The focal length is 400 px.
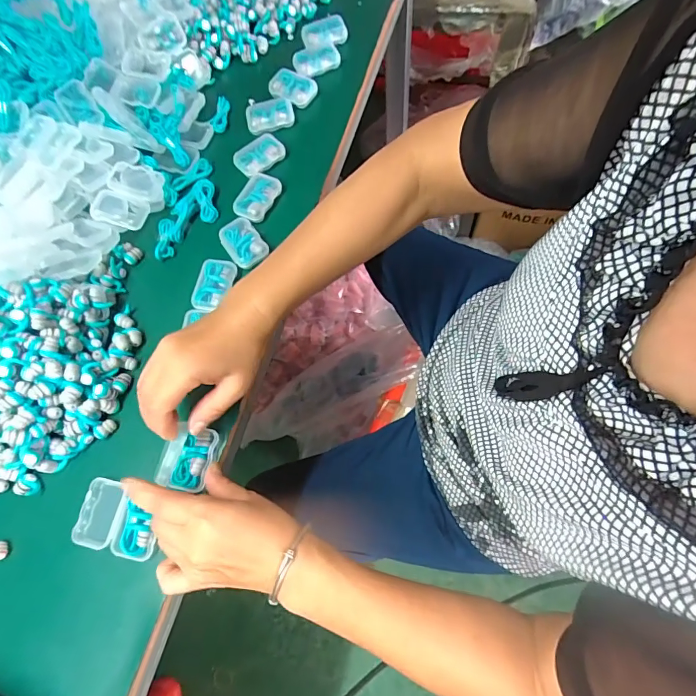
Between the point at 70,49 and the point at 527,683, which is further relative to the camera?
the point at 70,49

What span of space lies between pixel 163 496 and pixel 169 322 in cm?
19.9

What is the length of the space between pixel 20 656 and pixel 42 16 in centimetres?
72.1

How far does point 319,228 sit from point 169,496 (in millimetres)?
238

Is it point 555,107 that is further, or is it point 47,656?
point 47,656

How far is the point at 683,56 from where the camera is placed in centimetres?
20.1

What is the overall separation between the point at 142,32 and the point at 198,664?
1.205 metres

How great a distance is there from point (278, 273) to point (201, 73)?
1.217 ft

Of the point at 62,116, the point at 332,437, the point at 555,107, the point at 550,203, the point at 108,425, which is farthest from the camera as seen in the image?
the point at 332,437

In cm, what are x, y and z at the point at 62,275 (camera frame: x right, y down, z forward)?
(-28.2, -7.0, 40.0)

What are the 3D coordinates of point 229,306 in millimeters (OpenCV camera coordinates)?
(-98, -33, 331)

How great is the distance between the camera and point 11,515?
351mm

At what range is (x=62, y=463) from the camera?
1.187 ft

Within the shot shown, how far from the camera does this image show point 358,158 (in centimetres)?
149.7

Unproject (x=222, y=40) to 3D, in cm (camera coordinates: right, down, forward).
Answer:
(-16.9, -40.8, 56.7)

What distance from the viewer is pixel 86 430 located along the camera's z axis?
1.195ft

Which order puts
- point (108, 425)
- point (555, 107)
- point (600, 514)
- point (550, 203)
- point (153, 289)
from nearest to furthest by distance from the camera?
point (600, 514) → point (555, 107) → point (550, 203) → point (108, 425) → point (153, 289)

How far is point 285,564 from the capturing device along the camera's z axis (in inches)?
10.90

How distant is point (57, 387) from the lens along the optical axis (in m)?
0.358

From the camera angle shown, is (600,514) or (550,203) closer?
(600,514)

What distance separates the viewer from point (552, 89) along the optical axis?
0.258 m

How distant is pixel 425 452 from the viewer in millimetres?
445

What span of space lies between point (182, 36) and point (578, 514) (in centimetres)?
66.5
